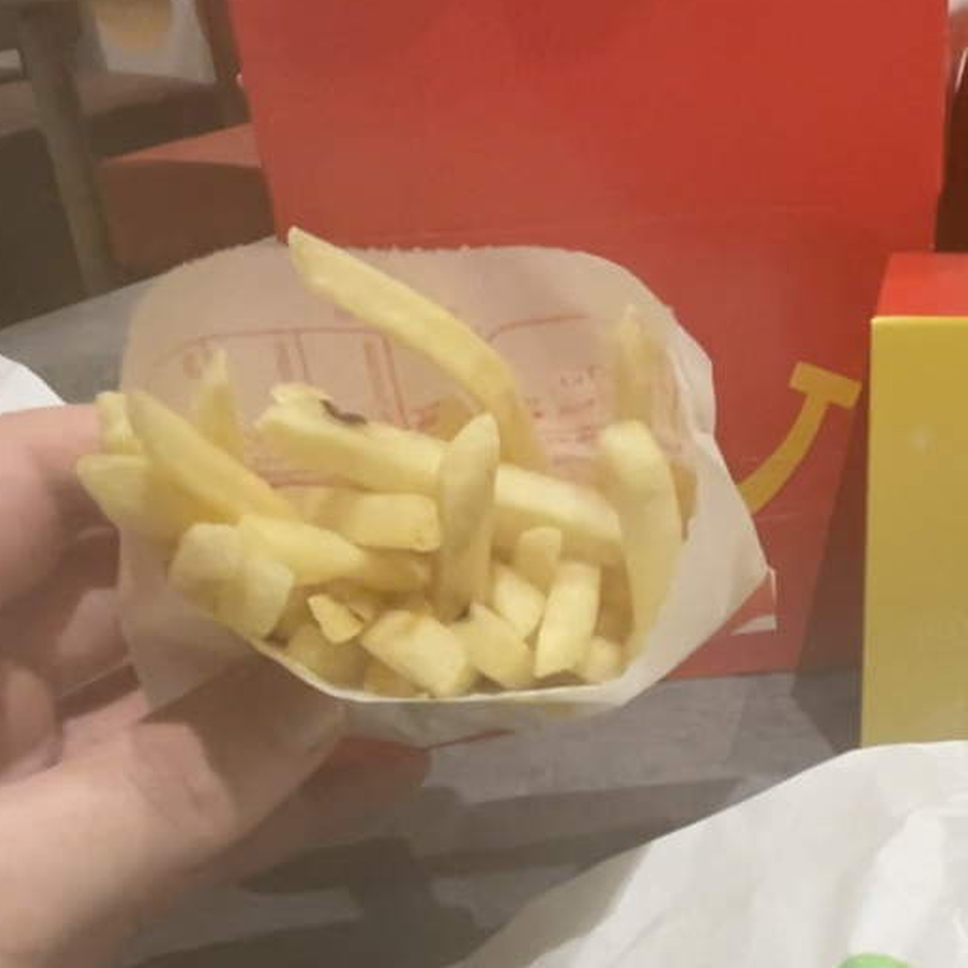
### 4 centimeters wide hole, the white paper fry wrapper seen at <406, 395> pass or not
Answer in JSON.
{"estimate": false}

### Guess the length of the pile of french fries. I need it in cm. Answer in JSON.
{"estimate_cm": 8.7}

### How long does the french fry seen at <421, 476> measure from end to end in cm? Answer in JSON.
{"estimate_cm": 5.5}

### Estimate the french fry seen at <421, 476>'s real width, not how big it looks in the image. I need it in cm. Answer in JSON.
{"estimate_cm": 0.7}

### camera to the white paper fry wrapper seen at <406, 395> distance pls
I need it in cm. Answer in JSON.
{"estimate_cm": 31.6}

